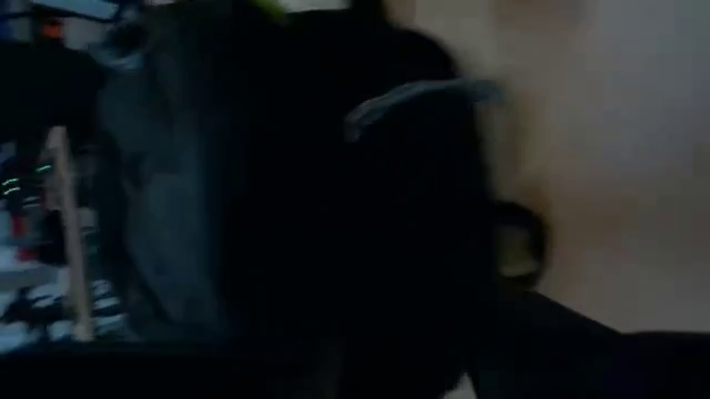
the depth at the surface at 509,126 in meters? Number only.
0.190
Between the surface at 589,134 and the surface at 610,134, how far is it in meters? Number only.
0.008
At what distance from the camera does the surface at 589,134 appear in meters? Number only.
0.165
Length of the straight line joining the surface at 589,222 and the surface at 557,53 in meters? Number only.
0.082
Depth reading at the surface at 687,285 in meters? Number only.
0.145
Measure the straight-line distance from the surface at 687,285 to the surface at 509,126. Give it in meters. Number only.
0.102
